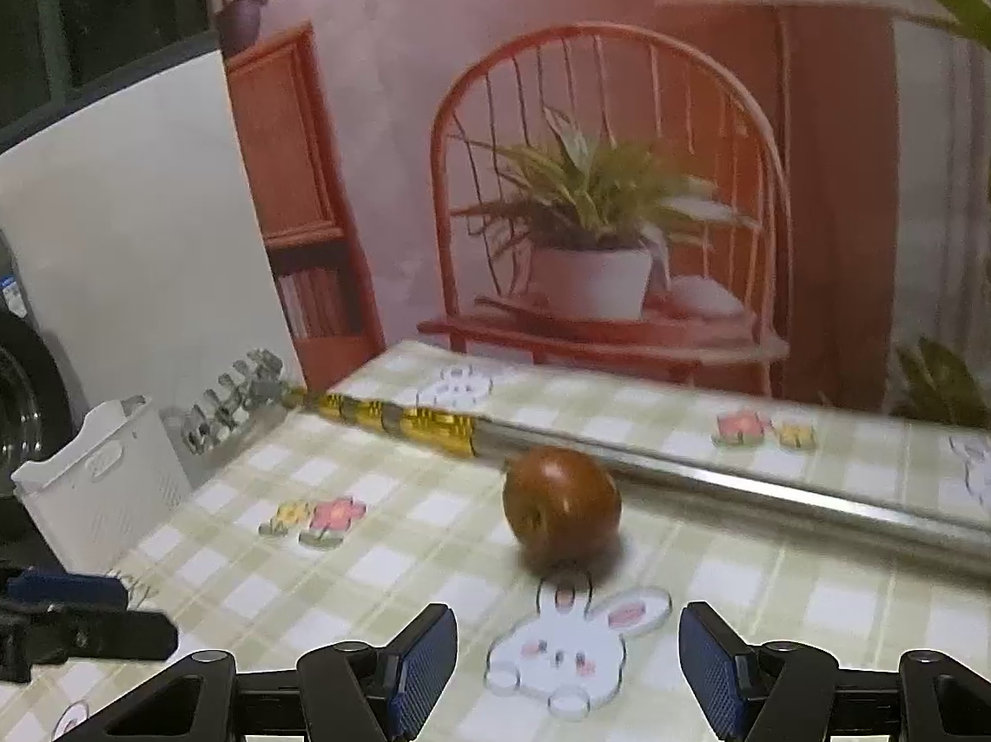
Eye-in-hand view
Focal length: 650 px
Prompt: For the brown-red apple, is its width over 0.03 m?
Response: yep

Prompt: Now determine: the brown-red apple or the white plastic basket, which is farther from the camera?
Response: white plastic basket

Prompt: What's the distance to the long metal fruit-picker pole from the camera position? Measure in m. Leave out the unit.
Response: 0.391

